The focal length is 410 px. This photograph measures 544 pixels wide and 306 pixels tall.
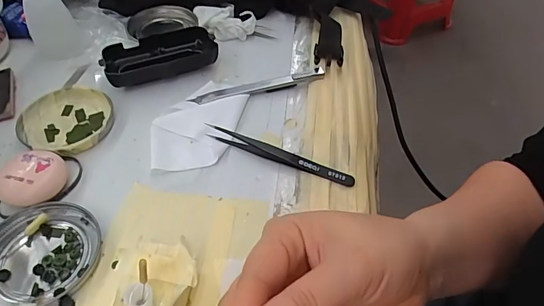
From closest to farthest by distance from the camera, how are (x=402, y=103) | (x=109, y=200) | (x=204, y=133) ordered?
(x=109, y=200)
(x=204, y=133)
(x=402, y=103)

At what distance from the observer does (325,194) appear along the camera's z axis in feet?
1.045

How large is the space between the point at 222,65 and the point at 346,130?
0.147 metres

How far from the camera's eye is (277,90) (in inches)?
15.57

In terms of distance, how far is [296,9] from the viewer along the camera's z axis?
0.491 meters

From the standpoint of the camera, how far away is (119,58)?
16.11 inches

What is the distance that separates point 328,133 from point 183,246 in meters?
0.162

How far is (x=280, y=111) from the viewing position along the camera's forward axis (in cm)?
38.2

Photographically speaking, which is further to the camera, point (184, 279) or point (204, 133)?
point (204, 133)

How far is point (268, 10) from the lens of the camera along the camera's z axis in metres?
0.486

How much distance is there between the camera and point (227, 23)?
445 millimetres

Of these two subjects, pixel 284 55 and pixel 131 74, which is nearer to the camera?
pixel 131 74

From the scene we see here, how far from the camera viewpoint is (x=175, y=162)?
0.333 m

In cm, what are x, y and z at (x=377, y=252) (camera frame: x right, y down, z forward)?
(4.7, 4.4, 18.2)

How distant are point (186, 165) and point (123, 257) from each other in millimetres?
103

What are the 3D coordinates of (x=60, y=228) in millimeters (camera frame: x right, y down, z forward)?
(-153, 55, 294)

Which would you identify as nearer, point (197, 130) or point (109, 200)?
point (109, 200)

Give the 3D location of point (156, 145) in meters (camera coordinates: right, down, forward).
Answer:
(-0.098, -0.006, 0.343)

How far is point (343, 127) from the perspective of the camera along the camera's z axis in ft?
1.173

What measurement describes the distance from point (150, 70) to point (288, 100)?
5.32 inches

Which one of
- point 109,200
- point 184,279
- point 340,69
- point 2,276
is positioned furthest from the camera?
point 340,69

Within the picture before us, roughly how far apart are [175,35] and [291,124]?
0.161 m

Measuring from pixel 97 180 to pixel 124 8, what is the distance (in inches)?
9.48
